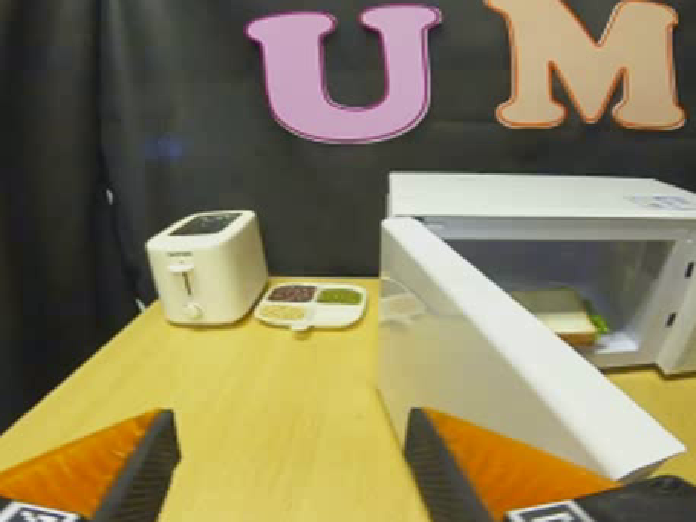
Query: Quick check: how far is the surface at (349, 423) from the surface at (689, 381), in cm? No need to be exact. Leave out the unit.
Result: 42
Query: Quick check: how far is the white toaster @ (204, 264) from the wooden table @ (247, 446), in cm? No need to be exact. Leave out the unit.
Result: 31
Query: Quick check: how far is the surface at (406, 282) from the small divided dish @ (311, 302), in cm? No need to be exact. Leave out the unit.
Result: 40
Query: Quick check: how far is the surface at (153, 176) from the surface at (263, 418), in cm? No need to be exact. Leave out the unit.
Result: 56
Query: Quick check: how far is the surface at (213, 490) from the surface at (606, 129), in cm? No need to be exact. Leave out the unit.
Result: 80
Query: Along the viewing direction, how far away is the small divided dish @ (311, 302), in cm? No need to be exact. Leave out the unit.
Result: 76
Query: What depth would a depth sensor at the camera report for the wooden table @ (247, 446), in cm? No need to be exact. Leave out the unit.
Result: 45
